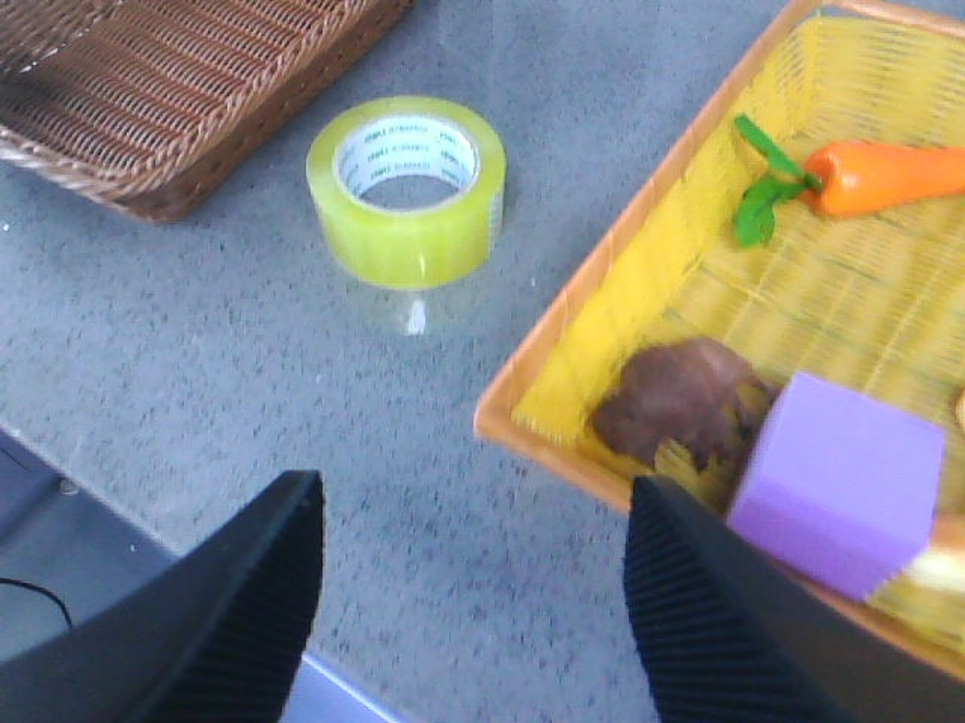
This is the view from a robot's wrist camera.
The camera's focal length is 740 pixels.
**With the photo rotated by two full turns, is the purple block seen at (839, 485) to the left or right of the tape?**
right

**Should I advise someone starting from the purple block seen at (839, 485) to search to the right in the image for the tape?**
no

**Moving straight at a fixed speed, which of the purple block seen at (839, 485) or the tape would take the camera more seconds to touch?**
the tape

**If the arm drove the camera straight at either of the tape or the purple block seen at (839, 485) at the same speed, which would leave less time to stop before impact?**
the purple block

